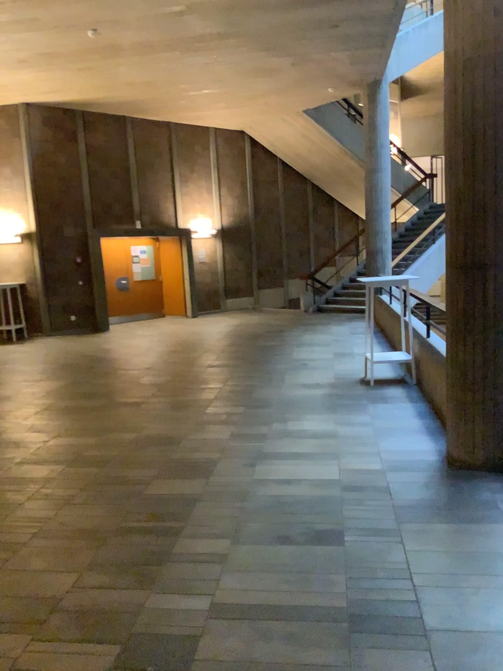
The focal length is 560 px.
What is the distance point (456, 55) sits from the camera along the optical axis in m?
3.53

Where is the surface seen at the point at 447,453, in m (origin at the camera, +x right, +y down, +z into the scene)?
(1.38, 0.87, 3.90)

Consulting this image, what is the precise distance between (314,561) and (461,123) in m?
2.75

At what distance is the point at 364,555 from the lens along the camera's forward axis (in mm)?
2787

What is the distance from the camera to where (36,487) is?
383cm

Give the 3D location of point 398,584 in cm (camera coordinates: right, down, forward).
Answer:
(67, 117, 255)

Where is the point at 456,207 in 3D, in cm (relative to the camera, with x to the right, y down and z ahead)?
(134, -79, 366)

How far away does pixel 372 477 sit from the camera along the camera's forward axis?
373 cm

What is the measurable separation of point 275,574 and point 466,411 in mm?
1801

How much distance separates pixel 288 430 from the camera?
15.8ft

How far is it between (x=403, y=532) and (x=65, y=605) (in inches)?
68.0

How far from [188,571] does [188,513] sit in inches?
24.5

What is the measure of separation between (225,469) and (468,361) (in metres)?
1.83

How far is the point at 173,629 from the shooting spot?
7.64ft

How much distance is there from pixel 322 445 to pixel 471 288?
1.64m

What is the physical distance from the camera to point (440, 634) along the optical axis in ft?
7.29

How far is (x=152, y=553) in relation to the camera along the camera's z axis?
2.92 metres

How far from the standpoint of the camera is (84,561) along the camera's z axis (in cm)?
288
